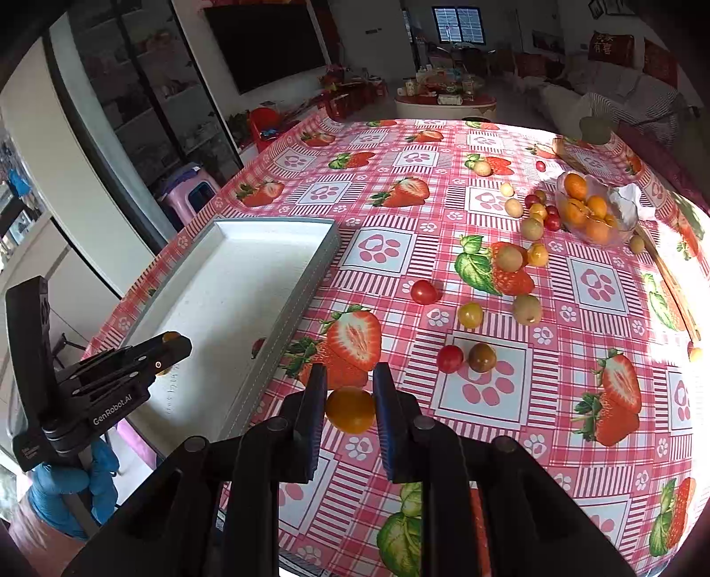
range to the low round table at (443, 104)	127.2 cm.
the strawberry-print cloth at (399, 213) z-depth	32.5 cm.
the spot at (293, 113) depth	213.3 cm.
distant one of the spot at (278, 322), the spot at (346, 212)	The spot at (346, 212).
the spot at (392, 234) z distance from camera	30.4 cm.
